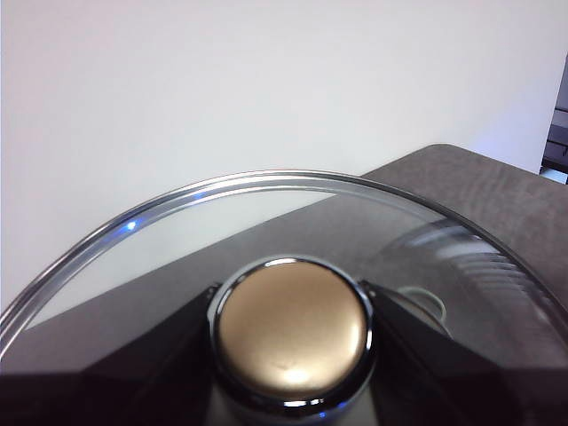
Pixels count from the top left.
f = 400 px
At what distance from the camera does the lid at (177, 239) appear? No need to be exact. 81 cm.
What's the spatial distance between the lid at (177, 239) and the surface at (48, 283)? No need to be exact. 66 cm.
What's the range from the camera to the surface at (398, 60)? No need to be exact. 90 cm.
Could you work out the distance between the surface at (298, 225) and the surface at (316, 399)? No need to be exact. 79 cm.
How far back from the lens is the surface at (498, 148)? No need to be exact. 133 cm.
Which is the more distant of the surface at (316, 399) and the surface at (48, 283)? The surface at (48, 283).
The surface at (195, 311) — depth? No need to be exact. 11 cm.
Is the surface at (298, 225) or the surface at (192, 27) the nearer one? The surface at (192, 27).
